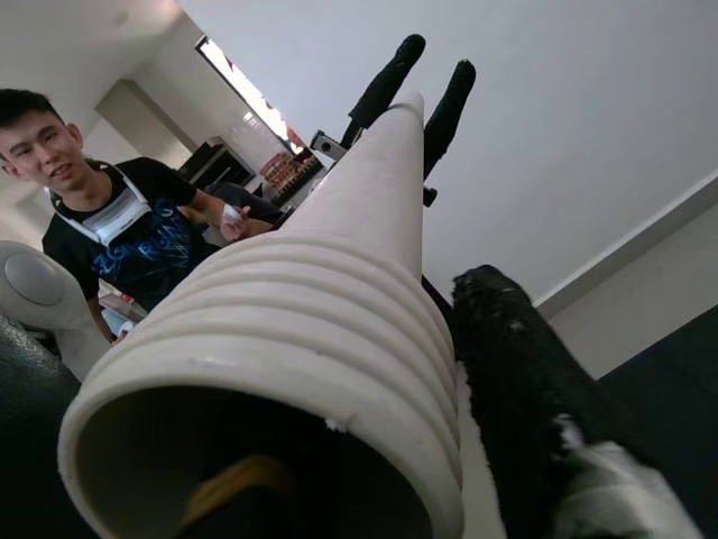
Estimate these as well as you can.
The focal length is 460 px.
### Give me the range from the camera to the spot at (46, 176). I need it in mm.
985

### Along the viewing direction, how far away is the spot at (57, 209)? I need it in mm.
1065

### Say which is more distant from the camera: the spot at (121, 180) or the spot at (16, 265).
spot at (121, 180)

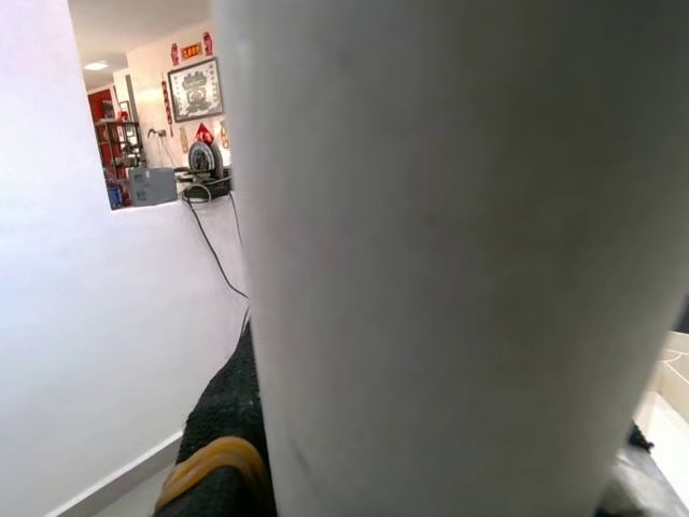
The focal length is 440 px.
### Give me the range from the camera to the spot at (416, 56). I need it in mm.
45

### Along the viewing direction, how far away is the spot at (529, 326)? I need it in mm.
53

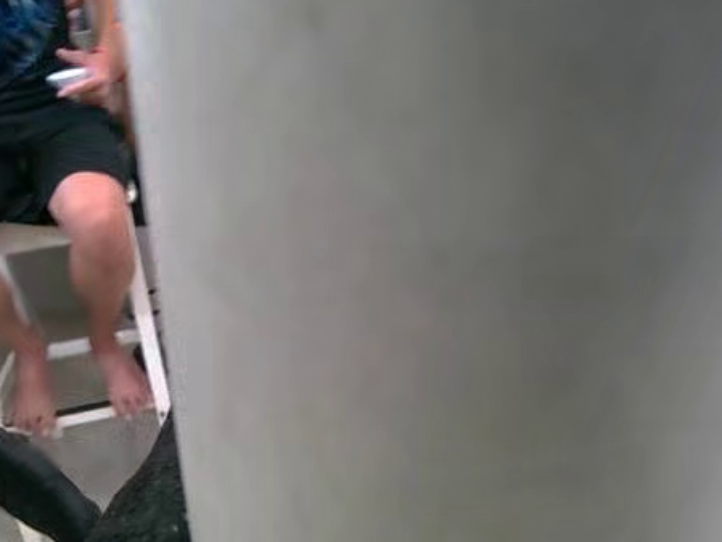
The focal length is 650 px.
### Give me the range from the camera to the spot at (589, 71). I need it in mm.
46

### Along the viewing direction, how far away is the spot at (652, 29)? I need it in mm.
46

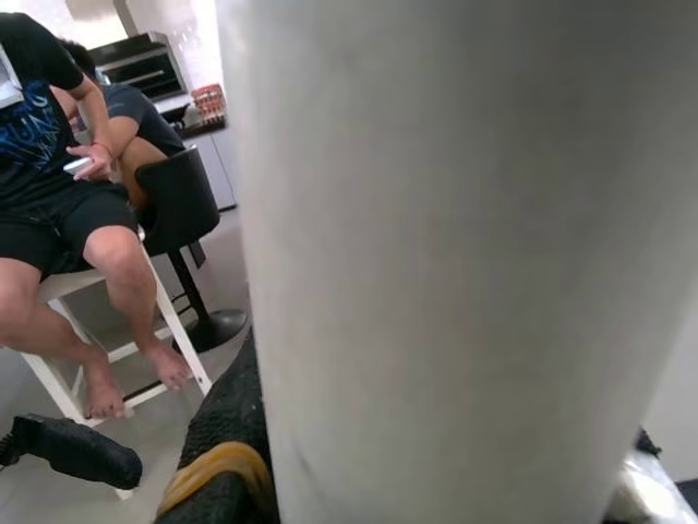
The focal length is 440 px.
### Give me the range from the camera to the spot at (69, 343). I need it in mm.
1089

### Along the viewing direction, how far away is the spot at (14, 318)? I need it in mm.
930

